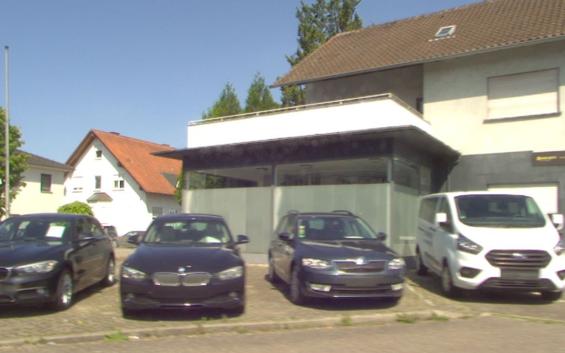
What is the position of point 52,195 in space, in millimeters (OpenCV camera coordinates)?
(-16843, 1331, 35919)

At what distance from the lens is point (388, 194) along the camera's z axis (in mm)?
13487

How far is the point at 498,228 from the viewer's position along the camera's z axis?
8970 millimetres

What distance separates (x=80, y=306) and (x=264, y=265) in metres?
8.34

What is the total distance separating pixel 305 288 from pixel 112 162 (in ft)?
136

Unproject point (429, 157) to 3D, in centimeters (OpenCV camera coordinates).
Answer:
(472, -57, 1639)

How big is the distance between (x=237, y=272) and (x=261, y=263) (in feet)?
28.6

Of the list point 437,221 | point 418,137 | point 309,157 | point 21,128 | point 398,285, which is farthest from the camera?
point 21,128

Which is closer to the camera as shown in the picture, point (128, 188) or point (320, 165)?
point (320, 165)

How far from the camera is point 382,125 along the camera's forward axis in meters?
13.9

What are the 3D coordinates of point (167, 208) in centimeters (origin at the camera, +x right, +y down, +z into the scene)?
(-1066, 286, 4574)

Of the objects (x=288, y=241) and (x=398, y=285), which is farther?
(x=288, y=241)

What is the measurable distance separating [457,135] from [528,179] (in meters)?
2.53

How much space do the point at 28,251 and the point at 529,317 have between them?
746 centimetres

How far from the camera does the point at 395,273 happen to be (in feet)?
24.5

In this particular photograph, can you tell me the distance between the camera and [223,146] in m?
15.7

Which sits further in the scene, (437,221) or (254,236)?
(254,236)

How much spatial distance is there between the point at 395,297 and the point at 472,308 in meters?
1.81

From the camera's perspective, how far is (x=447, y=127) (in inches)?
662

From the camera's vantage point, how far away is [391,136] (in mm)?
13228

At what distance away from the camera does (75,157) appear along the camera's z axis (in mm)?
47166

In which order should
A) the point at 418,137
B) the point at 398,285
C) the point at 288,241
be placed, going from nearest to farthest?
the point at 398,285 < the point at 288,241 < the point at 418,137

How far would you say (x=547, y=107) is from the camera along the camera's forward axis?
15414 millimetres
